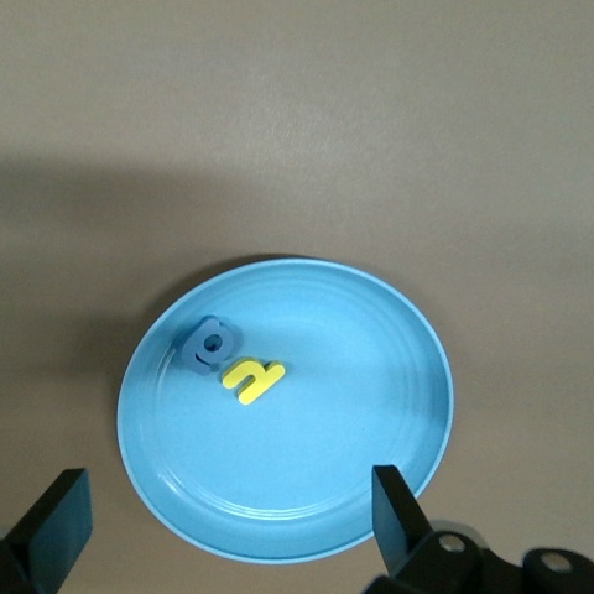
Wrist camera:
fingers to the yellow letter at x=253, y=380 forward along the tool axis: 12cm
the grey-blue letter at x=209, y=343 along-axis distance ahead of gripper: 12cm
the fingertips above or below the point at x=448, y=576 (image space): above
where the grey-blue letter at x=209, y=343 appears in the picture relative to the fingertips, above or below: above
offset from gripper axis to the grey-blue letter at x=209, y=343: 2cm left, then 2cm up
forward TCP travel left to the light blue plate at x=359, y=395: 13cm
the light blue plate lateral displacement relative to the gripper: 7cm right
